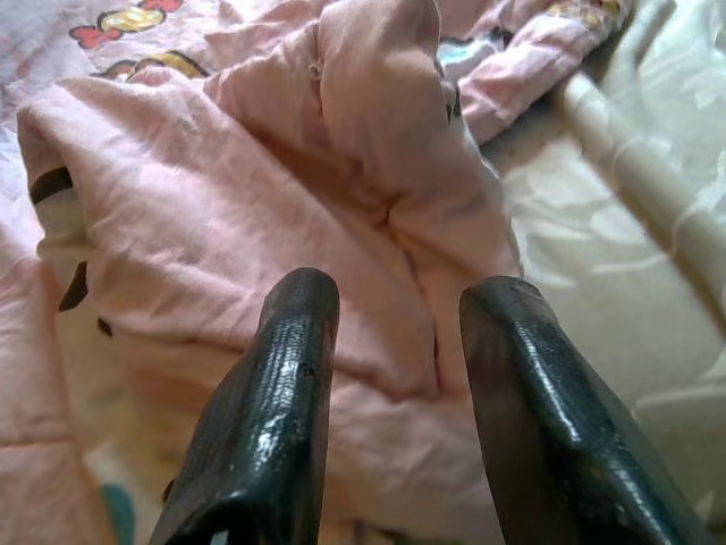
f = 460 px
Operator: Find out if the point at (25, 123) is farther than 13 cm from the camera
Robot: Yes
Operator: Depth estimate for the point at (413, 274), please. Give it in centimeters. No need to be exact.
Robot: I'd estimate 19 cm.
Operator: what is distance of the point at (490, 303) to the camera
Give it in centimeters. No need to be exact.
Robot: That's 9 cm.
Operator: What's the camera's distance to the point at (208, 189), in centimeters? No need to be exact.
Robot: It's roughly 17 cm from the lens.
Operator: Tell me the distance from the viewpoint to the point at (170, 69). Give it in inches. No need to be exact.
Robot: The camera is 9 in from the point at (170, 69).
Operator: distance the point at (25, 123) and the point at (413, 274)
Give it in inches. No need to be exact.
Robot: It's about 7 in.
